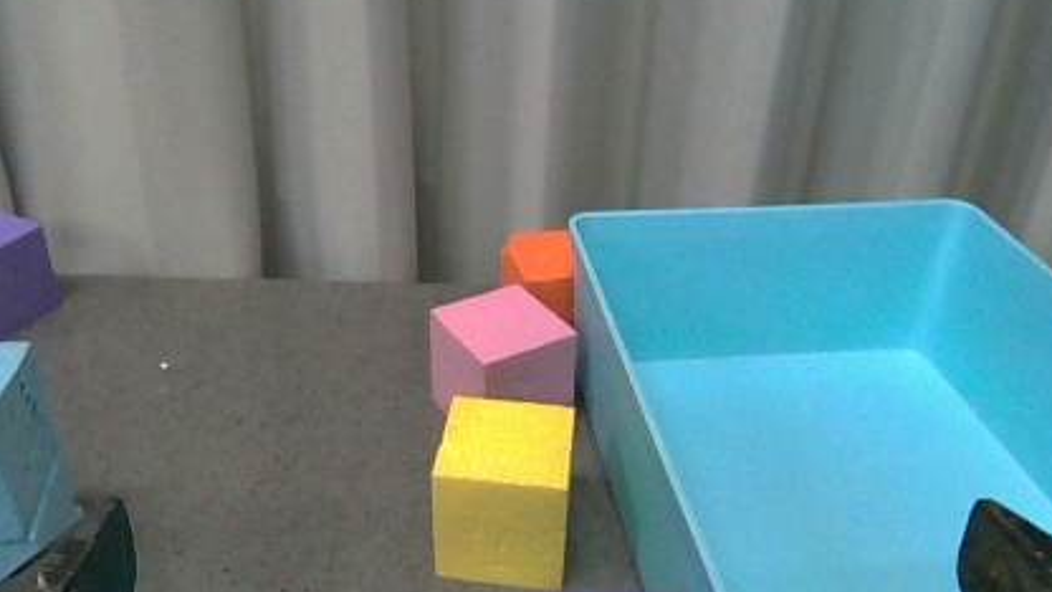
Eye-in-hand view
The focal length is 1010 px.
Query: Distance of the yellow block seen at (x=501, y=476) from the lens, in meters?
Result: From where the picture was taken, the yellow block seen at (x=501, y=476) is about 0.430 m away.
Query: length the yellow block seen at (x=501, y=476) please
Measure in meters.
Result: Judging from the image, the yellow block seen at (x=501, y=476) is about 0.083 m long.
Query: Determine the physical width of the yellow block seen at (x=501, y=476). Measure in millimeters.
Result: Measured across, the yellow block seen at (x=501, y=476) comes to 57 mm.
